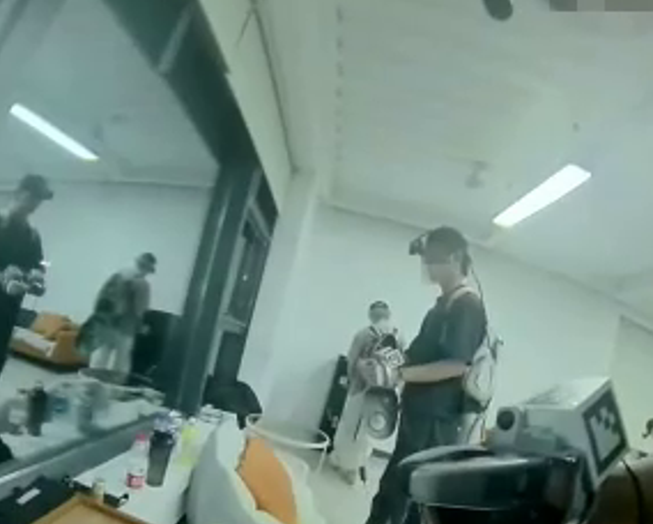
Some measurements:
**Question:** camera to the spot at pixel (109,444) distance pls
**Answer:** 3.6ft

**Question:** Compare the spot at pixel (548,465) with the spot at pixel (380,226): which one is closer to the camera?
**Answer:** The spot at pixel (548,465)

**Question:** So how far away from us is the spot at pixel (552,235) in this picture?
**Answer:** 12.0ft

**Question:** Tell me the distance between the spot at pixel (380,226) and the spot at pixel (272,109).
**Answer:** 7.3ft

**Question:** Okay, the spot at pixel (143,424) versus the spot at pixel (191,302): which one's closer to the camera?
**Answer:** The spot at pixel (143,424)

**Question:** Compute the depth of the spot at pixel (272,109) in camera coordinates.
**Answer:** 7.7ft

